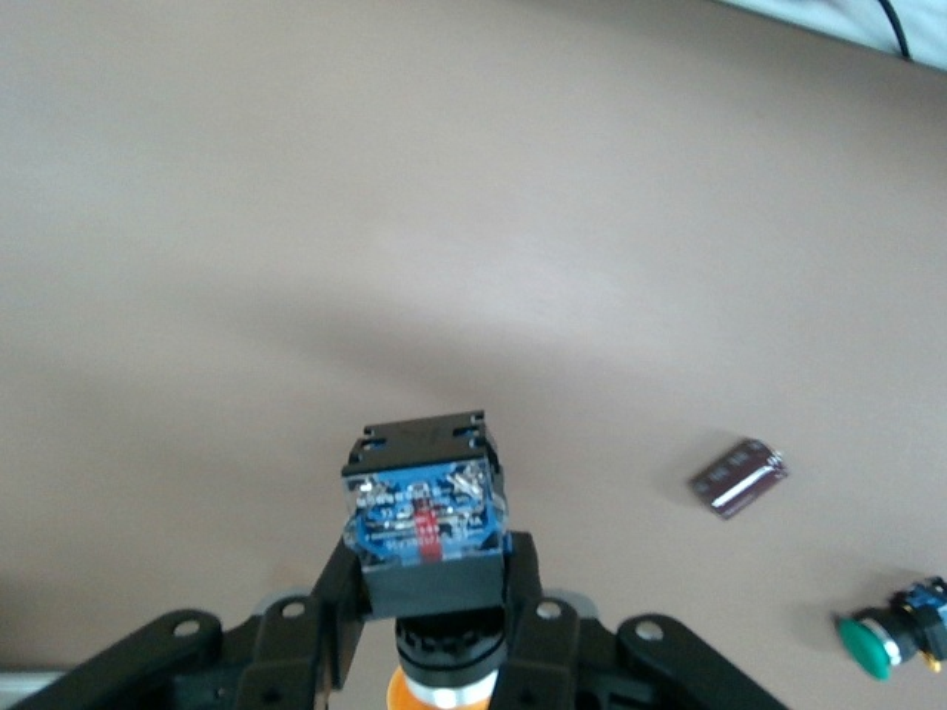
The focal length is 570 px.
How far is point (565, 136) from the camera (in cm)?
36.3
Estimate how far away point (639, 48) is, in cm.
35.6
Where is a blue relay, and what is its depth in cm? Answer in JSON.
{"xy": [425, 511], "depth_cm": 15.1}
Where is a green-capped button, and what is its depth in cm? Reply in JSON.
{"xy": [890, 641], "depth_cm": 36.3}
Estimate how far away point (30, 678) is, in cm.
40.3
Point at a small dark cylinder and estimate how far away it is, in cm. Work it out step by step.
Location: (737, 478)
Edges: (702, 504), (774, 449)
Apparent size = √((774 - 702)² + (504 - 449)²) = 91 px
Real size ≈ 5.6 cm
Depth = focal length · real size / apparent size = 570 · 5.6 / 91 = 35.1 cm
